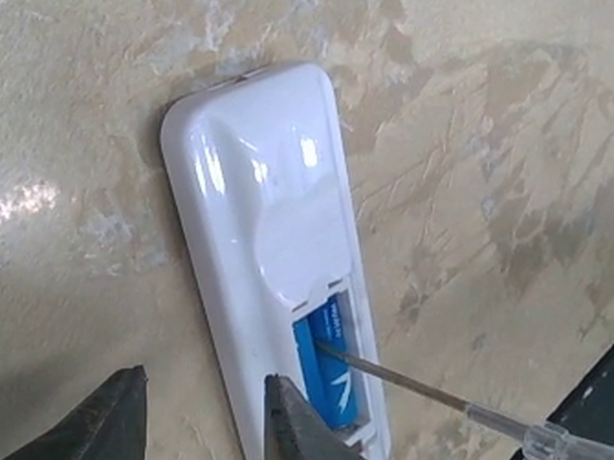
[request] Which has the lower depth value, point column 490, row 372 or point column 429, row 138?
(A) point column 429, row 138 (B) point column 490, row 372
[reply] (A)
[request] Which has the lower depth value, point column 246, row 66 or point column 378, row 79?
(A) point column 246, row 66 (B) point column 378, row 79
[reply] (A)
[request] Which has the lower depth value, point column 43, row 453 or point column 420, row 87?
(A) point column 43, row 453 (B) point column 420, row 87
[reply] (A)
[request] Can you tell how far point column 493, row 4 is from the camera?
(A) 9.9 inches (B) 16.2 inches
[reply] (A)
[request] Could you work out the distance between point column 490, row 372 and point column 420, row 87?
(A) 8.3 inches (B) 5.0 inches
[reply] (B)
